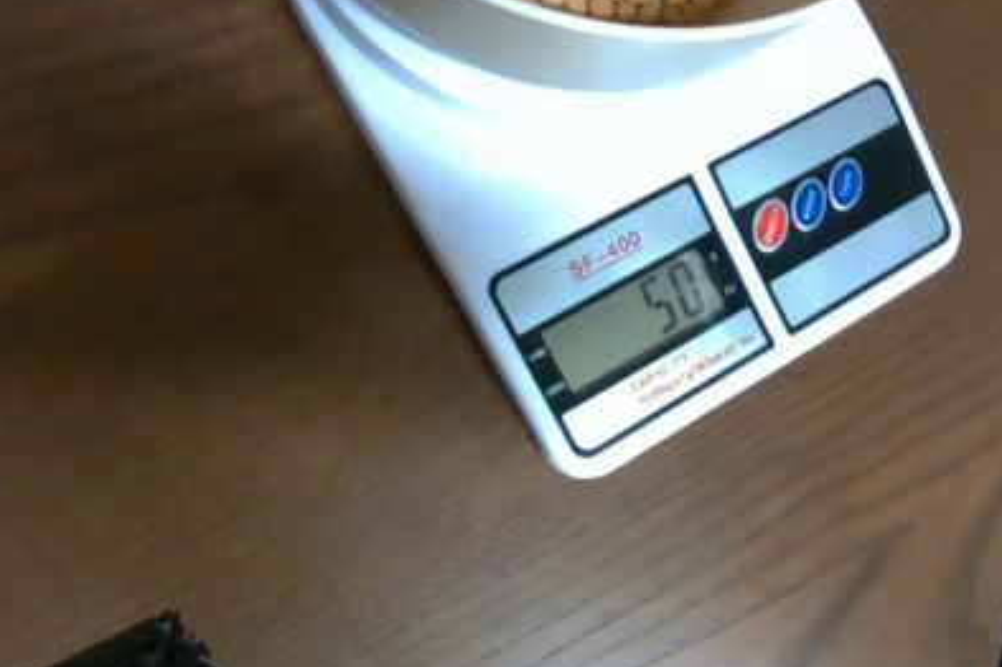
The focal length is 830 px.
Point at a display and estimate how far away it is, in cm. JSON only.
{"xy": [667, 304], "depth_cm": 23.1}
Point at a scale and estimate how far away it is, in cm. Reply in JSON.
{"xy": [672, 227], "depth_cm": 23.2}
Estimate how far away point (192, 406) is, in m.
0.214
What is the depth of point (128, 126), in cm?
21.9
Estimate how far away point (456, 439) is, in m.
0.230
